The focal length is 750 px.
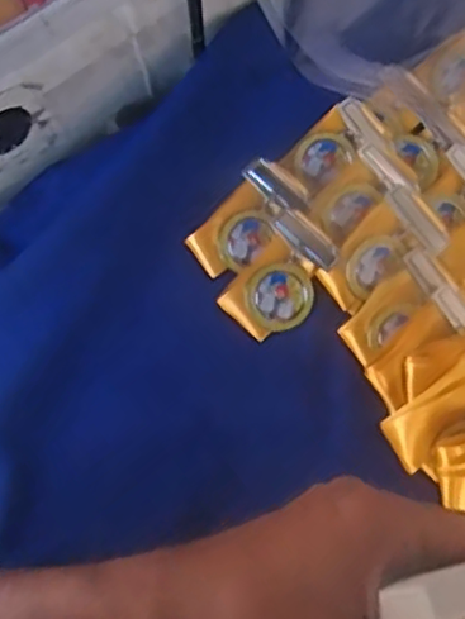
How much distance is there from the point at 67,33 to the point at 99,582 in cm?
25.7

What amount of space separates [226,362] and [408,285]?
0.356 ft

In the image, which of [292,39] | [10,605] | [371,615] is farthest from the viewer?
[292,39]

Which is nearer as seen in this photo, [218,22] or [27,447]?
[27,447]

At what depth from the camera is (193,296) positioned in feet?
1.39

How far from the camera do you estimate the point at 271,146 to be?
0.43 meters

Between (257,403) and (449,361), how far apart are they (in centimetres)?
10.2

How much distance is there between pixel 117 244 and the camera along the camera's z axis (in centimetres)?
42.0

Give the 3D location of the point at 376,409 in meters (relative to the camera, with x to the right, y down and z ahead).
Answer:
(0.076, 0.052, 0.406)

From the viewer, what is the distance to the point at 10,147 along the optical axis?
16.71 inches

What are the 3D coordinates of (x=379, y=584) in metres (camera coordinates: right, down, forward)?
(0.053, 0.098, 0.281)

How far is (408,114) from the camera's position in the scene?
1.440ft

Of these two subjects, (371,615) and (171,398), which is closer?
(371,615)

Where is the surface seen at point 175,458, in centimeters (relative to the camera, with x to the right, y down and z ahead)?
(-3.0, 7.7, 40.3)

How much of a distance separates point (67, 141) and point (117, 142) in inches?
1.57

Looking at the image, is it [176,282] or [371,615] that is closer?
[371,615]

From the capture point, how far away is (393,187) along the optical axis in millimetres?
419

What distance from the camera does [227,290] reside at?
1.386ft

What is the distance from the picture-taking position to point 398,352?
40.0 cm

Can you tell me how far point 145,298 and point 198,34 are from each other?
15.7 centimetres

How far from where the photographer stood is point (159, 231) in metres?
0.42

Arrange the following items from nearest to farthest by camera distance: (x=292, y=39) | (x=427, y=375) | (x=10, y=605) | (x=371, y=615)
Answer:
(x=371, y=615) < (x=10, y=605) < (x=427, y=375) < (x=292, y=39)

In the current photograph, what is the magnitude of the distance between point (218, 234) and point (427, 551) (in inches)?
8.08
